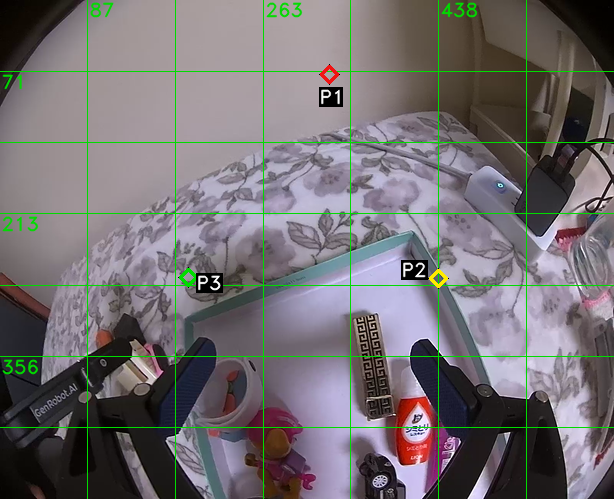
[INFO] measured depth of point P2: 16.6 centimetres
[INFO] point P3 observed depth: 27.1 centimetres
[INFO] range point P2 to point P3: 27.6 centimetres
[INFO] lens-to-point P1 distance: 27.7 centimetres
